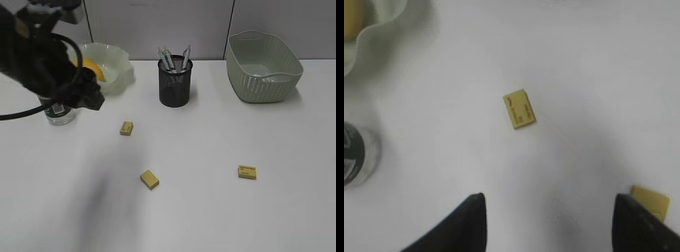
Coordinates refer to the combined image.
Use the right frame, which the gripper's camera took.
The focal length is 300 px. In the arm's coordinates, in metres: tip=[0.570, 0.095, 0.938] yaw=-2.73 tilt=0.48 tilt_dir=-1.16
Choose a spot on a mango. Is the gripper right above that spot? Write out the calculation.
Mango: at (351, 18)
Going straight down, the gripper lands at: (544, 189)
Error right in the image ≈ -0.175 m
Error up in the image ≈ 0.152 m
Image right, in the arm's axes = (cos(yaw), sin(yaw)) = (cos(-2.73), sin(-2.73)) = (-0.916, -0.400)
Image up, in the arm's axes = (-sin(yaw), cos(yaw)) = (0.400, -0.916)
Move = error right × image right + error up × image up = -0.175 × (-0.916, -0.400) + 0.152 × (0.400, -0.916) = (0.221, -0.069) m
Goal = tip + move = (0.570, 0.095) + (0.221, -0.069) = (0.791, 0.026) m
Length of the move = √(0.221² + (-0.069)²) = 0.232 m
Lined up (within 0.02 m)? 0.232 ≥ 0.02, so no
